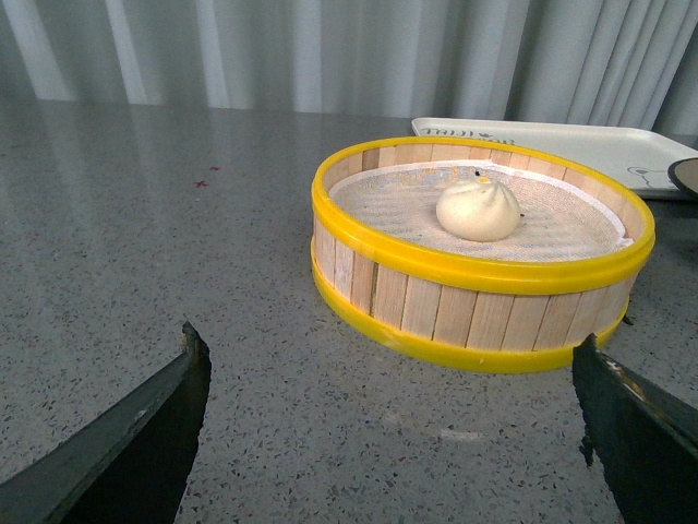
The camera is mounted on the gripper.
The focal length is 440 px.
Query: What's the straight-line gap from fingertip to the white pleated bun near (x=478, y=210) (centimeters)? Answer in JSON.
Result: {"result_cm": 21.2}
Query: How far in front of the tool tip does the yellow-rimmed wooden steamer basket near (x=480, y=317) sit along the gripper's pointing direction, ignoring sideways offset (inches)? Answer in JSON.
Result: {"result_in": 3.8}
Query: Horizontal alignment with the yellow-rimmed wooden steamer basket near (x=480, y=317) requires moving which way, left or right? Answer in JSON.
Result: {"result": "right"}
